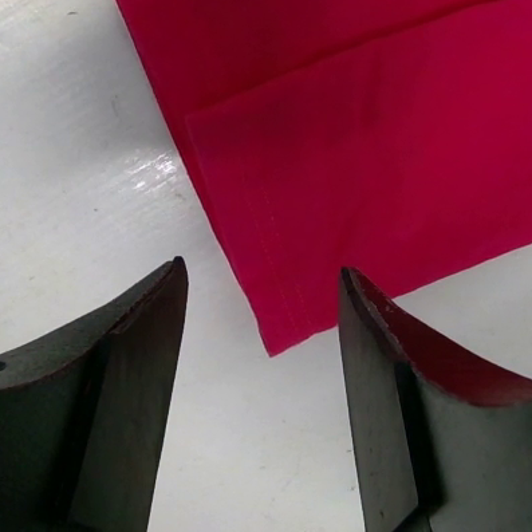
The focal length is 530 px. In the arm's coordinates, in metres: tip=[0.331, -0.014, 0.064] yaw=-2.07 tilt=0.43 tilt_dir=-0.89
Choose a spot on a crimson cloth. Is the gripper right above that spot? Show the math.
Crimson cloth: at (410, 82)
Going straight down, the gripper lands at: (244, 202)
Gap right in the image ≈ 0.060 m
Gap up in the image ≈ 0.041 m
Image right, in the arm's axes = (cos(yaw), sin(yaw)) = (cos(-2.07), sin(-2.07)) = (-0.479, -0.878)
Image up, in the arm's axes = (-sin(yaw), cos(yaw)) = (0.878, -0.479)
Move = gap right * image right + gap up * image up = 0.060 * (-0.479, -0.878) + 0.041 * (0.878, -0.479) = (0.007, -0.072) m
Goal = tip + move = (0.331, -0.014) + (0.007, -0.072) = (0.338, -0.086) m
Length of the move = sqrt(0.007^2 + (-0.072)^2) = 0.072 m
Lined up (within 0.02 m)? 0.072 >= 0.02, so no
